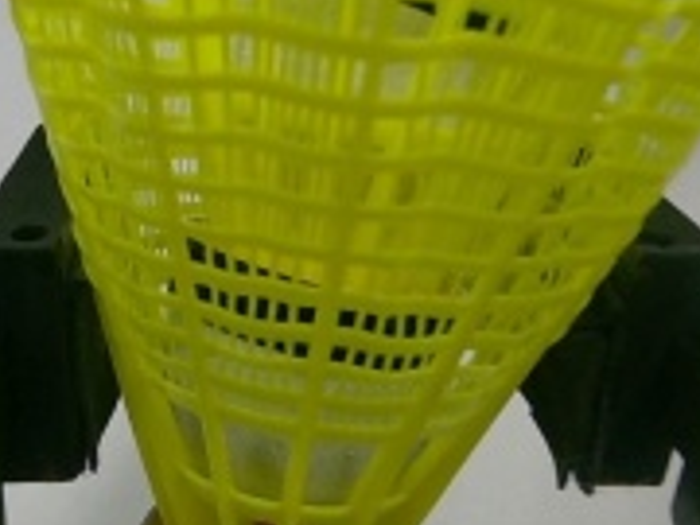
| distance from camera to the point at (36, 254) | 7.8 cm. |
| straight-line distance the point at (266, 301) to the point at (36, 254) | 2.5 cm. |
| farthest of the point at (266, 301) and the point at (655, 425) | The point at (655, 425). |
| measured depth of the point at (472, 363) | 7.6 cm. |
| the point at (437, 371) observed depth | 7.4 cm. |
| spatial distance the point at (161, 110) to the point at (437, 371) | 3.2 cm. |
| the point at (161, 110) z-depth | 5.8 cm. |
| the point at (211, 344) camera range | 7.1 cm. |
